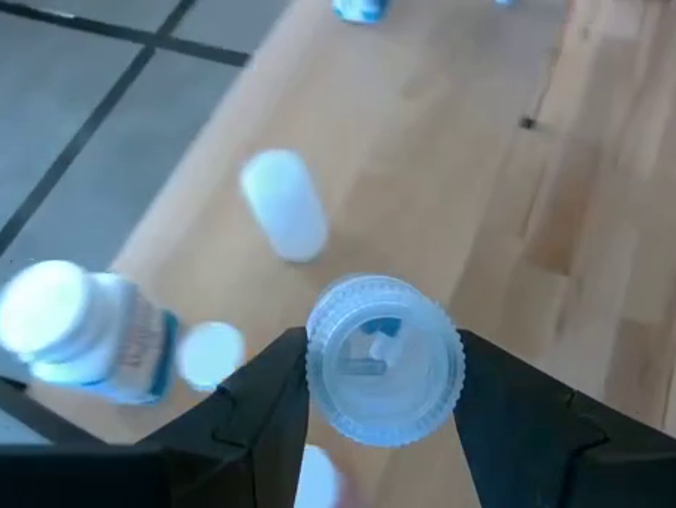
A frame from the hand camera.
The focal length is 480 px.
1. Treating the picture as a map oriented with south at the top, which is further south: the white bottle at pixel [279, 192] or the white cap at pixel [211, 347]?
the white bottle
2. Which vertical edge of the frame is not the closest one to the white cap at pixel [211, 347], left or right?
right
